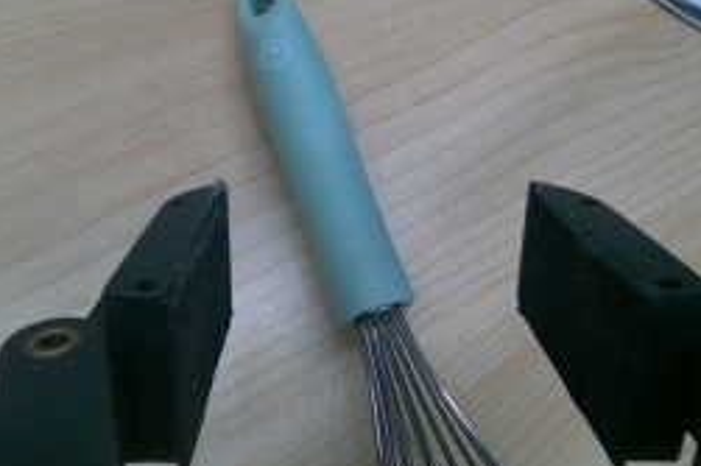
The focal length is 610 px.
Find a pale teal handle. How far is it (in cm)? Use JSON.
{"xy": [364, 277], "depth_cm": 15.6}
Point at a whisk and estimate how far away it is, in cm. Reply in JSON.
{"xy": [311, 140], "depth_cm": 17.3}
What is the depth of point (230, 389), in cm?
17.1
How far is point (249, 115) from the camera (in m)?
0.20
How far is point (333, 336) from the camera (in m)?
0.18
